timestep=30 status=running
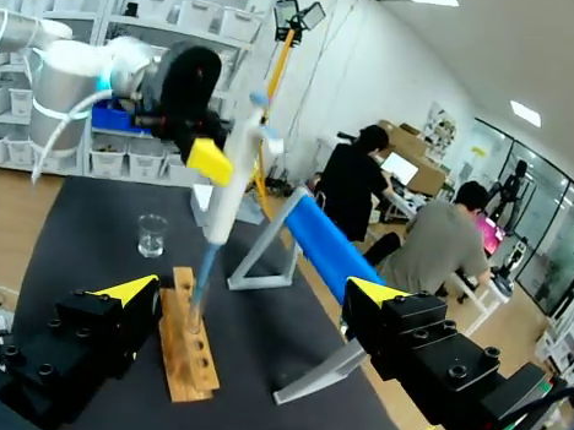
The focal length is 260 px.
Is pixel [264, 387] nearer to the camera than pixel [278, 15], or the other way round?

Pixel [264, 387] is closer.

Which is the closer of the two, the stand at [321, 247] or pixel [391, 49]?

Should be the stand at [321, 247].

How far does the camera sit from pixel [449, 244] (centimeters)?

The camera is 117 cm from pixel [449, 244].

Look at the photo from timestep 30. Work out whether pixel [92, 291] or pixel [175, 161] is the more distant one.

Pixel [175, 161] lies farther out.

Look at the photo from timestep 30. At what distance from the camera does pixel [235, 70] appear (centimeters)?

Roughly 194 cm.

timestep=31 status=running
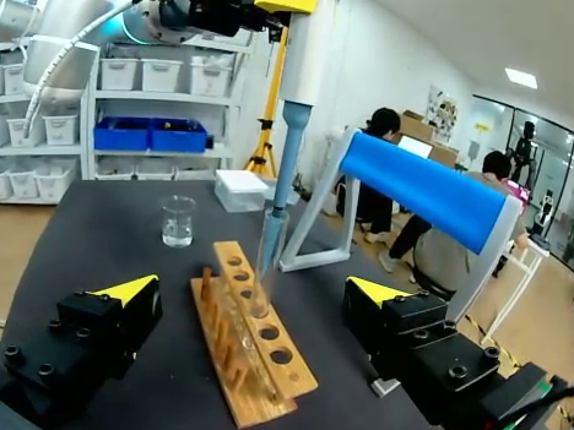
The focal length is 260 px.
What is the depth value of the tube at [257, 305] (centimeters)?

It's roughly 26 cm from the lens.

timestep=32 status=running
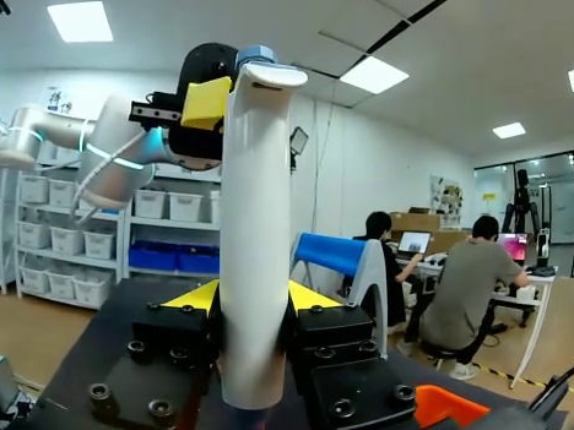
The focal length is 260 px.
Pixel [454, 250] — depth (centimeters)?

Looks like 138 cm.

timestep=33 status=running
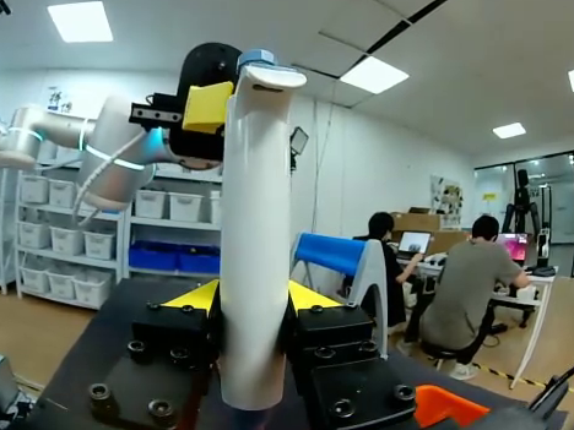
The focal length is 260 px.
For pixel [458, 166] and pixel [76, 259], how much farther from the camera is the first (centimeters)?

Estimated 290 cm.

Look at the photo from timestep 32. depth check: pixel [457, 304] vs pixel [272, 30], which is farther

Pixel [272, 30] is further.

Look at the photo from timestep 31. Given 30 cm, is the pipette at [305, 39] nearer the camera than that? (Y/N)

Y

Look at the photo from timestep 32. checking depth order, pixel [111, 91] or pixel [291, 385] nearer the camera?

That would be pixel [291, 385].

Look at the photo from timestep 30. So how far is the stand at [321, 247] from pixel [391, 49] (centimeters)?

Looks like 340 cm.

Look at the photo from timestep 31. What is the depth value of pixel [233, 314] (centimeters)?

The depth is 31 cm.

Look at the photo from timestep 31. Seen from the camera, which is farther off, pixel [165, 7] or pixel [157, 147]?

Pixel [157, 147] is farther.

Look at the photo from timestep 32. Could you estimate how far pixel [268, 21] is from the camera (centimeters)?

Its depth is about 170 cm.

